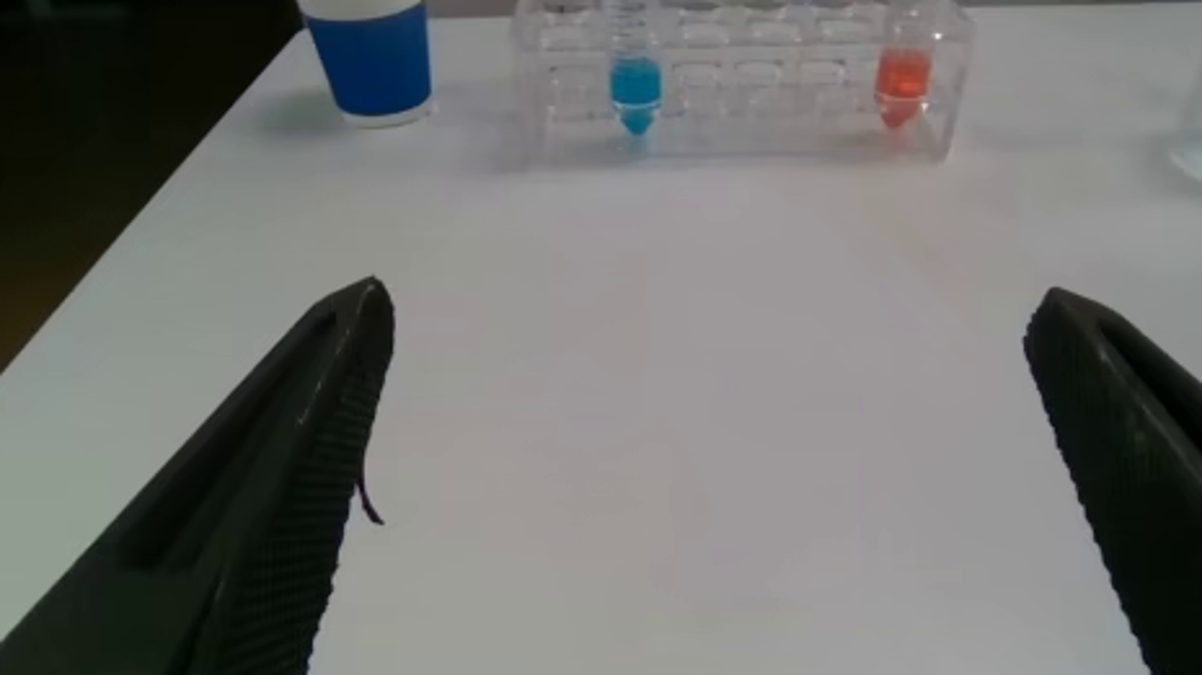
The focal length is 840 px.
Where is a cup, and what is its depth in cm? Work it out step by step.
Location: (378, 58)
Endpoints: (311, 36), (425, 31)
Apparent span = sqrt((425 - 311)^2 + (36 - 31)^2) = 114 px
Real span: about 6.4 cm
Distance = focal length * real span / apparent span = 840 * 6.4 / 114 = 47.2 cm
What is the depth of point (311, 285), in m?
0.388
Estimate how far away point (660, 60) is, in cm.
43.5
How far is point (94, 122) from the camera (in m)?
2.295
